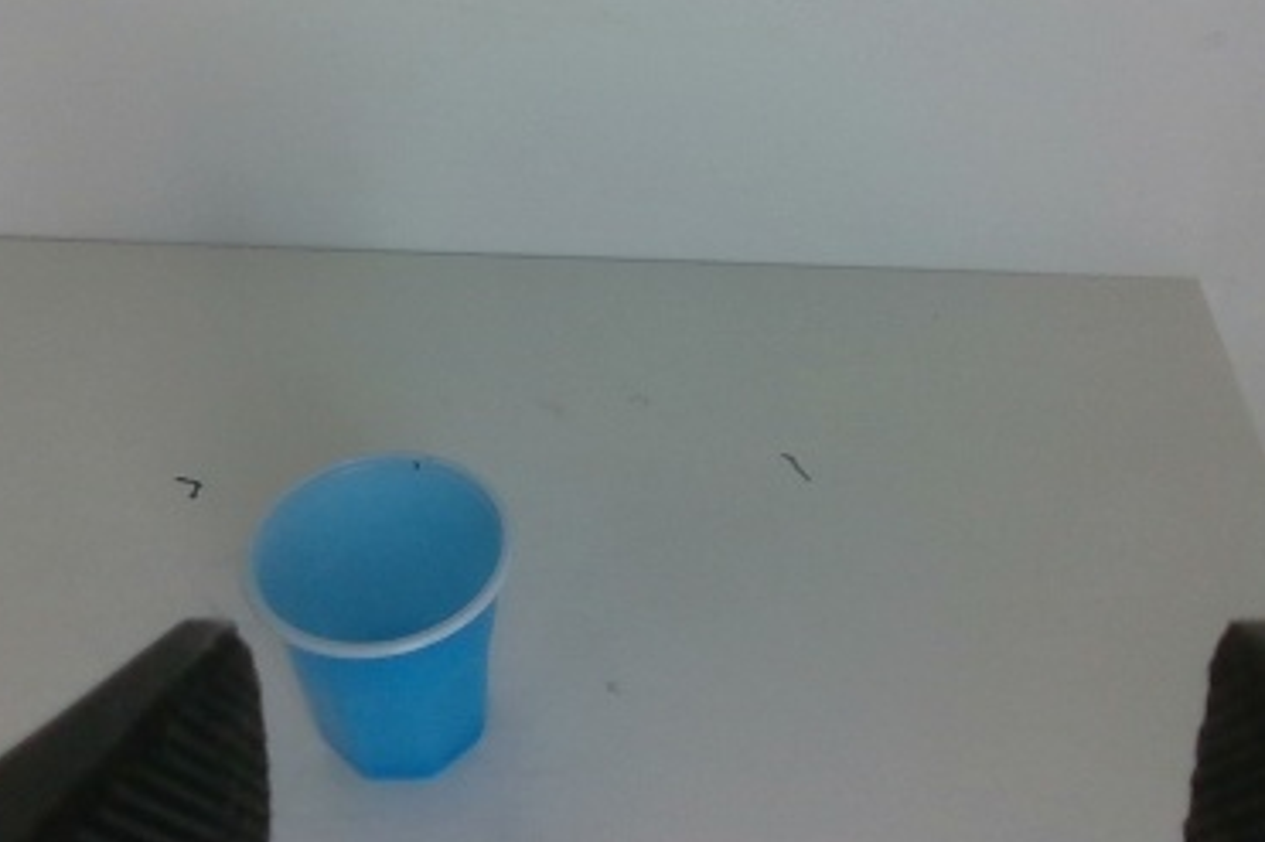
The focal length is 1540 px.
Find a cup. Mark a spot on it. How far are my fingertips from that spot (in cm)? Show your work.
Where the fingertips would meet: at (744, 721), depth ~ 11.9 cm
Cup: at (380, 540), depth ~ 45.0 cm
Ahead = object depth - fingertip depth = 45.0 - 11.9 = 33.1 cm
Right of the fingertips ~ -8.8 cm
Down from the fingertips ~ 3.6 cm
Total distance = sqrt(ahead**2 + right**2 + down**2) = sqrt(33.1**2 + (-8.8)**2 + 3.6**2) = 34.4 cm
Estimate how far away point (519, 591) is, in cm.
51.0
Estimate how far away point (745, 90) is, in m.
0.588
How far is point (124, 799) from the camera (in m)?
0.090
